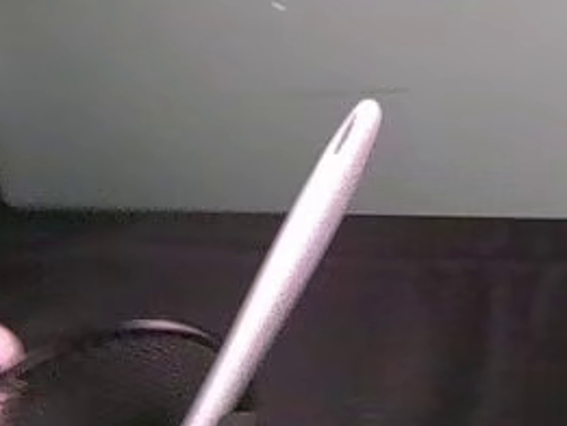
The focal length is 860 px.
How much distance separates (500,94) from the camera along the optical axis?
2.488 ft

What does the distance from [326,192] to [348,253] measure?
26.9cm

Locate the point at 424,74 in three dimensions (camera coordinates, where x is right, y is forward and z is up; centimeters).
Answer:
(13.1, 77.6, 12.8)

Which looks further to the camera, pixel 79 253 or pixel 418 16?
pixel 418 16

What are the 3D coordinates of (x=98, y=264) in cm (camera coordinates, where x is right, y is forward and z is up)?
(-10.7, 52.4, -2.9)

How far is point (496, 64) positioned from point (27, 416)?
0.573 meters

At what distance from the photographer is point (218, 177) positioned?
36.76 inches

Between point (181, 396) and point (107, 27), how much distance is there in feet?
2.206

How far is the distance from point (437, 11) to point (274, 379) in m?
0.441

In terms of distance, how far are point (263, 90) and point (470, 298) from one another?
47.9cm

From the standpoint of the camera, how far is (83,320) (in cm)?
48.0

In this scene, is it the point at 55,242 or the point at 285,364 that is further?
the point at 55,242

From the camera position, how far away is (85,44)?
2.976 ft

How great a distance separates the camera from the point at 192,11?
836 mm

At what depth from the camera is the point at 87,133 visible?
3.187 feet

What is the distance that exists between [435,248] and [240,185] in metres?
0.493

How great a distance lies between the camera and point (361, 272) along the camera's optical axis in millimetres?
453

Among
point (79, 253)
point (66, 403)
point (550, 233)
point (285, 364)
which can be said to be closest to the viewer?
point (66, 403)

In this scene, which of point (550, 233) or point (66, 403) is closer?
point (66, 403)

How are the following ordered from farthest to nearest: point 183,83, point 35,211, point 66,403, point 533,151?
point 183,83 → point 533,151 → point 35,211 → point 66,403

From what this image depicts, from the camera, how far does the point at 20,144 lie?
3.341 ft

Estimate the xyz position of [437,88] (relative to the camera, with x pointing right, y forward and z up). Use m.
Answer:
(0.143, 0.778, 0.116)

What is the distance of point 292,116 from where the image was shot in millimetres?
857
